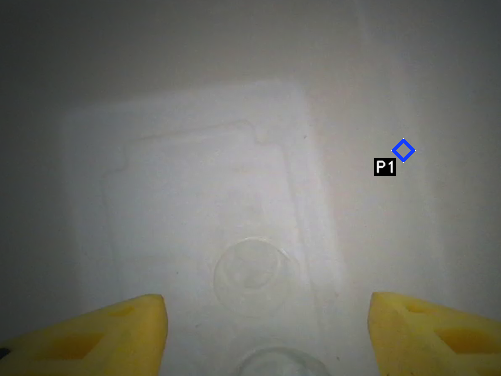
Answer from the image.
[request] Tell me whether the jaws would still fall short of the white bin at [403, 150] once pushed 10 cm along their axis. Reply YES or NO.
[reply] NO
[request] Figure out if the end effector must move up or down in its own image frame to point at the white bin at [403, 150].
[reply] To line up on the white bin at [403, 150], the camera view shows the gripper should go up.
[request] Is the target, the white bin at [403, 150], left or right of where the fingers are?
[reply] Relative to my fingers, the white bin at [403, 150] is on my right.
